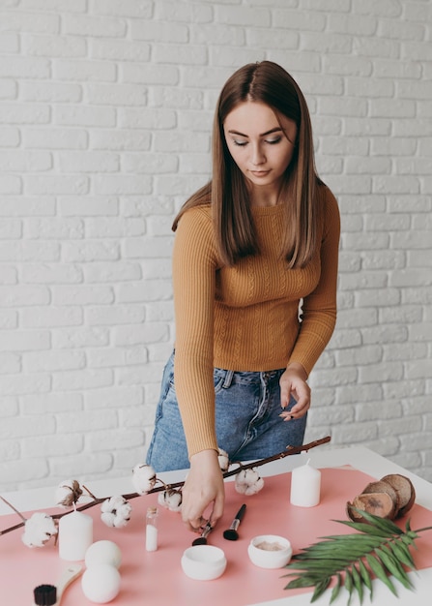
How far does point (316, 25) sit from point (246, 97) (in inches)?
57.6

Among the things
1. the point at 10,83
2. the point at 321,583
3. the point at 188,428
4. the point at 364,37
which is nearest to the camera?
the point at 321,583

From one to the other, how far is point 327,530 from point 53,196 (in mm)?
1643

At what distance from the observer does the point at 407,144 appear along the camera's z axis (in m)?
2.96

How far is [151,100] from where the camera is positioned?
2547 mm

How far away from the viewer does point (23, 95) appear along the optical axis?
240 cm

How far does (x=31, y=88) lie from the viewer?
7.89ft

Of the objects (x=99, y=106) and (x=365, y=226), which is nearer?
(x=99, y=106)

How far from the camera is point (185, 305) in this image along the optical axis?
1462 millimetres

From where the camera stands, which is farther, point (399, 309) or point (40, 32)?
point (399, 309)

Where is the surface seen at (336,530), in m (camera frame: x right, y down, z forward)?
(0.22, 0.42, 1.27)

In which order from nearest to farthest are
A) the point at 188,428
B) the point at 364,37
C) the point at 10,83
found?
the point at 188,428 < the point at 10,83 < the point at 364,37

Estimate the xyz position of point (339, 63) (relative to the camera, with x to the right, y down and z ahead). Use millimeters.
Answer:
(496, -960, 2785)

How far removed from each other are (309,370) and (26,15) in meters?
1.57

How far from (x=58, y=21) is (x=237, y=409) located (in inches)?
60.4

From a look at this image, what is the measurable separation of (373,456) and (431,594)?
0.59 metres

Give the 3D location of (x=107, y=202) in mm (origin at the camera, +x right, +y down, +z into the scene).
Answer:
(-397, -366, 2543)

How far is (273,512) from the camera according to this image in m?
1.35

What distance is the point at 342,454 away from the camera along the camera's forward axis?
167 centimetres

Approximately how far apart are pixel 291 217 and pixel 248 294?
8.5 inches

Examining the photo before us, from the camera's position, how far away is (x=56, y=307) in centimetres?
253

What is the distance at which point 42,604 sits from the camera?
98 cm

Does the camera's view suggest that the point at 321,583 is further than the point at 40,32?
No
